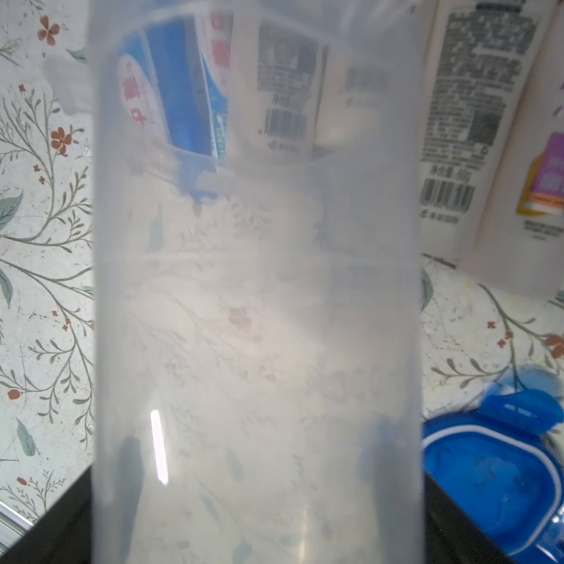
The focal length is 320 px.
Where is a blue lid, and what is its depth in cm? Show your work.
Pixel: (486, 457)
Opposite edges: (469, 413), (558, 507)
Span in the image = sqrt((558 - 469)**2 + (507 - 413)**2) = 129 px
Real span ~ 6.6 cm
Depth = focal length * real span / span in the image = 320 * 6.6 / 129 = 16.4 cm
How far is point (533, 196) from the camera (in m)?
0.124
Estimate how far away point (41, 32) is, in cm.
16.5
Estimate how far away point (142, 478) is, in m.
0.104
